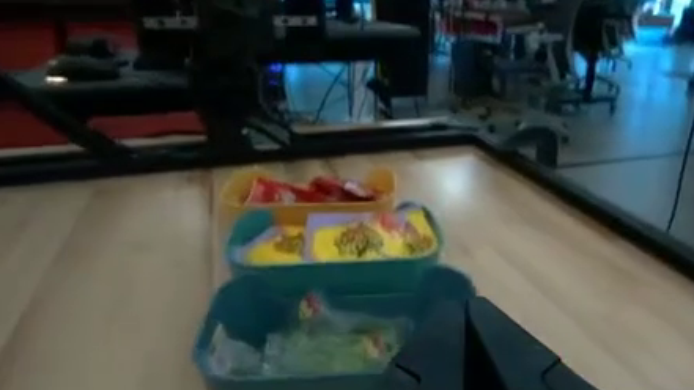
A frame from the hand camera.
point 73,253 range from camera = 49 cm
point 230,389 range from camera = 24 cm
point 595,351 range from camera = 33 cm
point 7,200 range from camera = 63 cm
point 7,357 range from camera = 35 cm
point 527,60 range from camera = 387 cm
